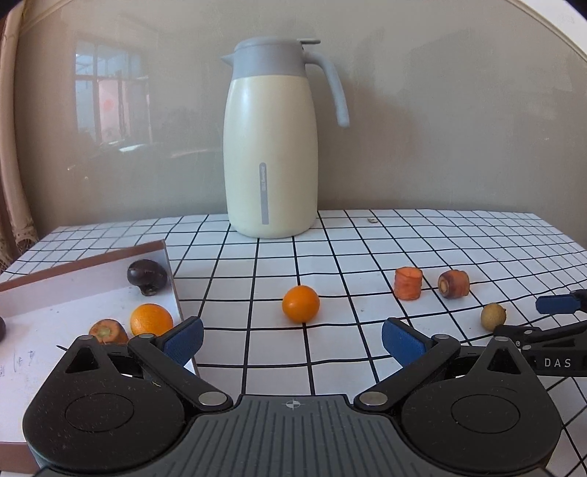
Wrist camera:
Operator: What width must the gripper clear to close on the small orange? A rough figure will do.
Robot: 0.03 m
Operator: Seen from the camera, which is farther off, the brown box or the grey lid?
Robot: The grey lid
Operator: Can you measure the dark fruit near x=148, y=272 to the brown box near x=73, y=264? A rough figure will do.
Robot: 0.10 m
